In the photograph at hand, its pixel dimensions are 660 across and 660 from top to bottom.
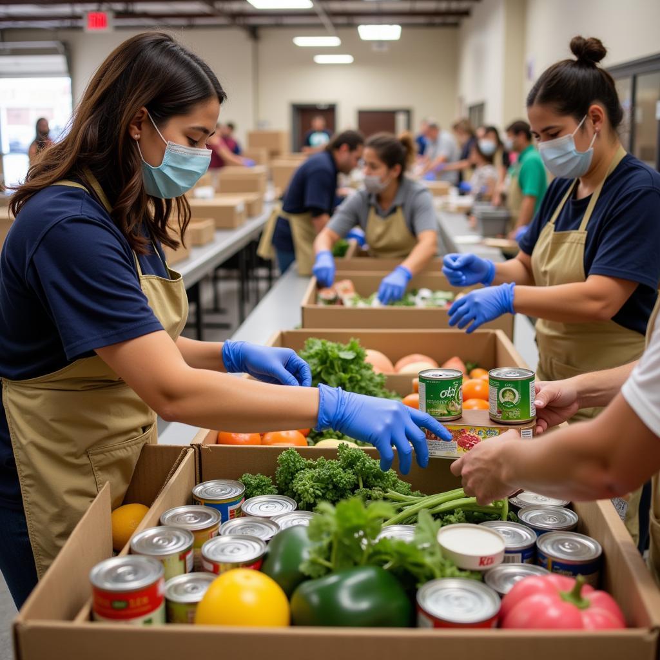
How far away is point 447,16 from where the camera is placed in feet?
56.6

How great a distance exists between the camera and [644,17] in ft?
18.9

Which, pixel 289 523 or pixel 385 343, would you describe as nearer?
pixel 289 523

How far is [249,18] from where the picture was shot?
18141mm

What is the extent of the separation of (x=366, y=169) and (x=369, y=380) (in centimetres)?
202

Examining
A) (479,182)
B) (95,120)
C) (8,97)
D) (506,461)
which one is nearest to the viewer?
(506,461)

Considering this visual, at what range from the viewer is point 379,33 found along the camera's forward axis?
13.8 metres

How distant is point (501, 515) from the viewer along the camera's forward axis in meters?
1.47

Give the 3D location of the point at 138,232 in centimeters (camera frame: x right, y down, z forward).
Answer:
(-44, -22, 166)

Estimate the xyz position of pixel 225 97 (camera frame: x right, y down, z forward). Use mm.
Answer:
(-258, -574, 1787)

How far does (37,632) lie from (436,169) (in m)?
13.2

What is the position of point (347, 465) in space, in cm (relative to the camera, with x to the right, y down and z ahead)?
(4, 30, 161)

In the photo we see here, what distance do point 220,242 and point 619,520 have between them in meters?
4.57

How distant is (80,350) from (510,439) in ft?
2.63

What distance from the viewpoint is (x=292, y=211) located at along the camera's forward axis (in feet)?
17.2

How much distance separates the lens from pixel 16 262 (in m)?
1.40

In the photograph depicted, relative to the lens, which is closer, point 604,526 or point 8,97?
point 604,526

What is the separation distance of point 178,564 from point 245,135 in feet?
63.0

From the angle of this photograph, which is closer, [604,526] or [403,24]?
[604,526]

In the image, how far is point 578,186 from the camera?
2.50 m

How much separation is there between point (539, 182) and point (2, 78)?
1714 centimetres

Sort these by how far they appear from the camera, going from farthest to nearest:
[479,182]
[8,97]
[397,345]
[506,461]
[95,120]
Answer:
[8,97] → [479,182] → [397,345] → [95,120] → [506,461]

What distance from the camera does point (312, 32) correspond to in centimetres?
1900
